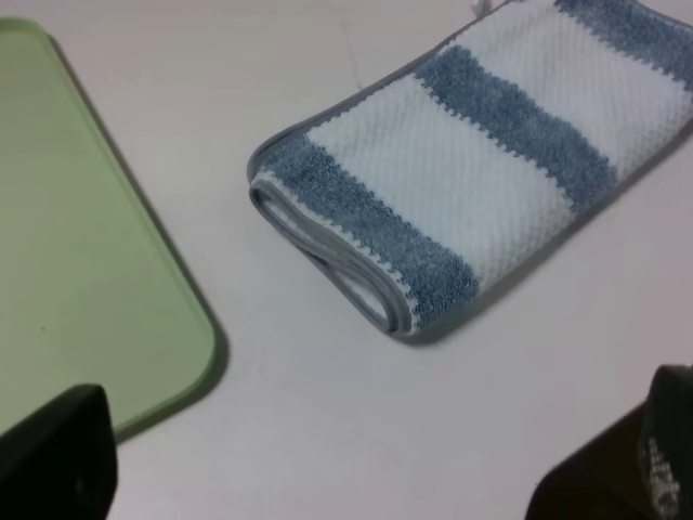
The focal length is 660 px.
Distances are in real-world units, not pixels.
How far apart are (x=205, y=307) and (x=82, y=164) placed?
0.15 metres

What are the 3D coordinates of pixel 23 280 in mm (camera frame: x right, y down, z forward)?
(-200, 14, 413)

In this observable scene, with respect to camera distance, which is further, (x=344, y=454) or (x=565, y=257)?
(x=565, y=257)

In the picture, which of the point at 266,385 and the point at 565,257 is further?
the point at 565,257

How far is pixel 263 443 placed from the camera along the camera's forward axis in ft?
1.17

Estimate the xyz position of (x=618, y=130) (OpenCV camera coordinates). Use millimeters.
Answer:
(180, -83, 437)

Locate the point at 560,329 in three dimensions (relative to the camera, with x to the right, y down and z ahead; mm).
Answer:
(129, 43, 395)

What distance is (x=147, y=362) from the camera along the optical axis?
38.2 centimetres

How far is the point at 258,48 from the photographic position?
1.763 ft

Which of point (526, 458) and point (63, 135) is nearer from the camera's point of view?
point (526, 458)

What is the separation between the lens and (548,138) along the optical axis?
0.43 m

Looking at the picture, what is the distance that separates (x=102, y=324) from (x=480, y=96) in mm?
286

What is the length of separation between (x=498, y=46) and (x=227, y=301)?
0.880 feet

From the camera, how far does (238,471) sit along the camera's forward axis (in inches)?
13.72

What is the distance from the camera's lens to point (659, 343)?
390mm

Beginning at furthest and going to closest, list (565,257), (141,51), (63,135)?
(141,51), (63,135), (565,257)

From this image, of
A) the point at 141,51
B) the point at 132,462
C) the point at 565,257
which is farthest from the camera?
the point at 141,51

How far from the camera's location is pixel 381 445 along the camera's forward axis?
1.166 ft

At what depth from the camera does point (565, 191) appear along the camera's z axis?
41.1 centimetres

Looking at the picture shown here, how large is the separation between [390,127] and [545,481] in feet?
0.77

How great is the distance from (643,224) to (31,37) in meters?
0.49

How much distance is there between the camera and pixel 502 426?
362 mm
